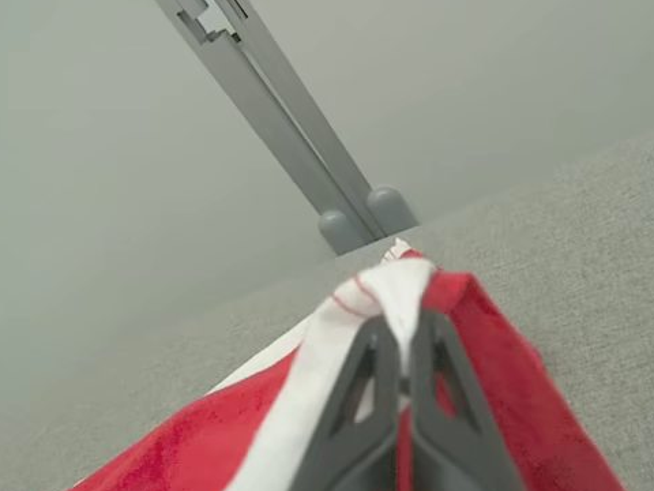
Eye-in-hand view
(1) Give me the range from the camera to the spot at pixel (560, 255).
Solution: 31.9 centimetres or so.
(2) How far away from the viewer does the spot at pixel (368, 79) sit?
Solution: Maybe 68.5 centimetres.
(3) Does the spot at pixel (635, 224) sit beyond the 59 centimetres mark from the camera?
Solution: no
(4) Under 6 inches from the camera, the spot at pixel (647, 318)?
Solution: no
